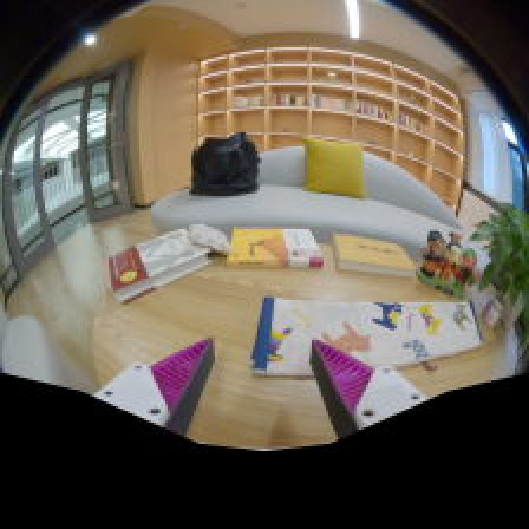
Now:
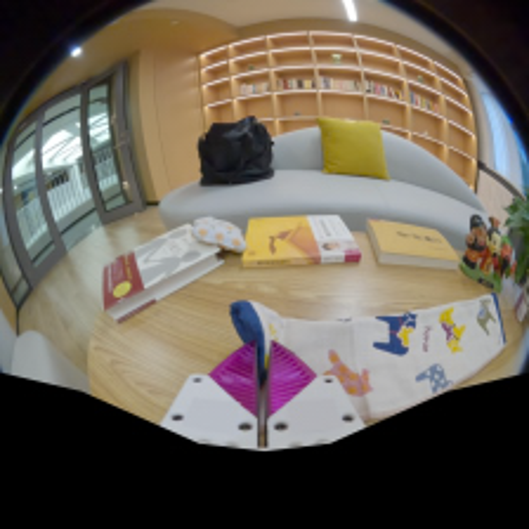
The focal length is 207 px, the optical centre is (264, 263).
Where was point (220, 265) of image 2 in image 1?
[209, 263]
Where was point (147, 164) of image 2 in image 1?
[139, 167]
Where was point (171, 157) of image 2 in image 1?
[162, 162]
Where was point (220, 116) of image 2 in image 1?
[213, 125]
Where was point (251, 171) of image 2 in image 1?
[238, 185]
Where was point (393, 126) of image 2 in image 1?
[378, 146]
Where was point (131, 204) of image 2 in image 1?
[119, 205]
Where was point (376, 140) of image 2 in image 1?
[357, 161]
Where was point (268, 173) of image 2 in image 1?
[253, 187]
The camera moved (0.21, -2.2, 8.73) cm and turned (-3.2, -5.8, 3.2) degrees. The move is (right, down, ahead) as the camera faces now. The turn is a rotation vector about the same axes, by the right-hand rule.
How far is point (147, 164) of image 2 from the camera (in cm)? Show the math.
In image 1: (139, 167)
Lens distortion: too large to triangulate
Depth ≈ 177.5 cm
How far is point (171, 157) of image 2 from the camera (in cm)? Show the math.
In image 1: (162, 162)
Lens distortion: too large to triangulate
Depth ≈ 201.5 cm
